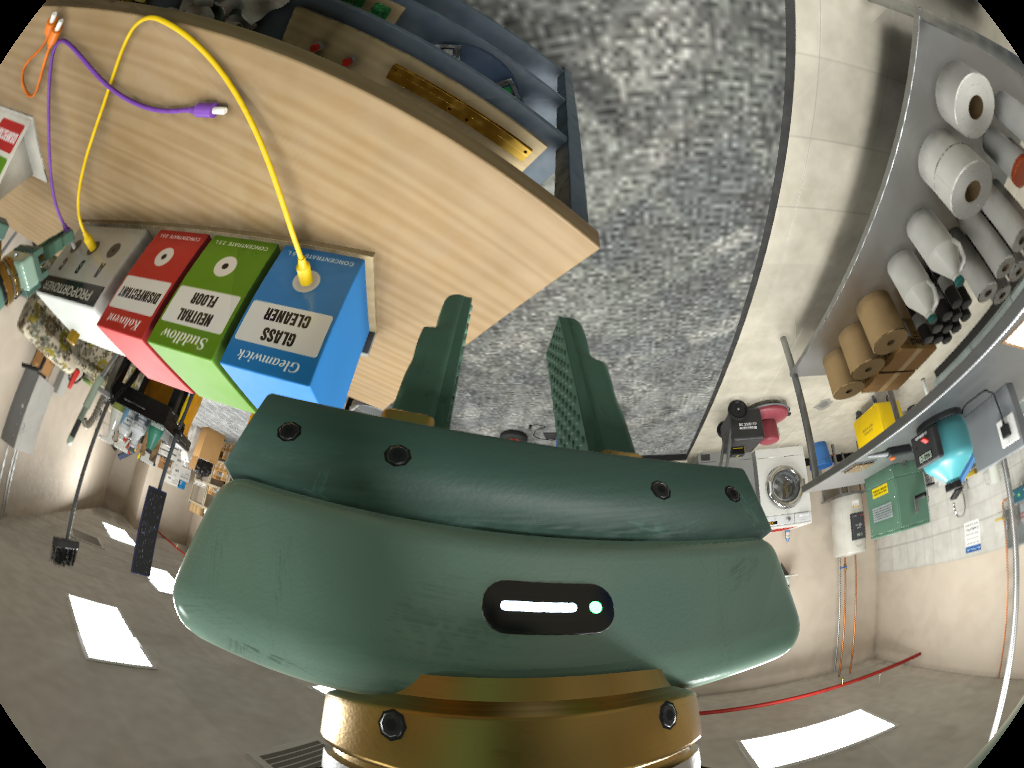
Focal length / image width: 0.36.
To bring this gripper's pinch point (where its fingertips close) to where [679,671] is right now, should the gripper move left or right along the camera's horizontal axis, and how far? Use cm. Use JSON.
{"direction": "right", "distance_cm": 2.5}

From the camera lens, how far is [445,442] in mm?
64

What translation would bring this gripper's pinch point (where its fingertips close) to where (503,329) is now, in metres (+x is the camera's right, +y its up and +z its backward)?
(-0.045, 0.267, -1.776)

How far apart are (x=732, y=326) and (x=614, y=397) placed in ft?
6.324

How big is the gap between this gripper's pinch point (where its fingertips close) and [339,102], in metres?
0.271

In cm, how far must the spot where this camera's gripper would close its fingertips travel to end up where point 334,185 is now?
29.4

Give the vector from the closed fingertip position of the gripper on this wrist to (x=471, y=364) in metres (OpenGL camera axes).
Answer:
(-0.255, 0.099, -2.132)

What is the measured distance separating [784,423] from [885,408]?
3.223 ft

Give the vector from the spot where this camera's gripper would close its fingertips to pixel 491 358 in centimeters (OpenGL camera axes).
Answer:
(-12.4, 13.0, -204.6)

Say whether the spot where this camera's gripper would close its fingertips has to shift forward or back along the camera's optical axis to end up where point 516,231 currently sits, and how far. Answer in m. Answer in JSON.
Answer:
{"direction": "forward", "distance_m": 0.197}

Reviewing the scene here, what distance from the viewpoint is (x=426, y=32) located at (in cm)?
44.7

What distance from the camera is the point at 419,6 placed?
395mm

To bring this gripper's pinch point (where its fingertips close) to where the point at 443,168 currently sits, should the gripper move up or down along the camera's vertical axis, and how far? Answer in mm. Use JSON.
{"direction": "up", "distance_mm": 171}

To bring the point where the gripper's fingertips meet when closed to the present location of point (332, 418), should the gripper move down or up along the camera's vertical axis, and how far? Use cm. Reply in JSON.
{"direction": "down", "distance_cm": 3.0}

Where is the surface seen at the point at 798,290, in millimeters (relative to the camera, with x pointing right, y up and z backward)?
(1374, 448, -1326)

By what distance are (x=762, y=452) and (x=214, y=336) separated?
13.462ft

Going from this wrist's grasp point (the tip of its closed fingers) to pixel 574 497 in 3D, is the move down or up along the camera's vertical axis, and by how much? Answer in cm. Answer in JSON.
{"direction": "down", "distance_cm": 4.4}

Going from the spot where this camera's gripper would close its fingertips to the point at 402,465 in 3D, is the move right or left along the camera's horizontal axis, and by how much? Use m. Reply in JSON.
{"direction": "left", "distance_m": 0.018}

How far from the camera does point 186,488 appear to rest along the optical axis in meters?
5.913

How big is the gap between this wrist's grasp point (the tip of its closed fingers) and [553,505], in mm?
103
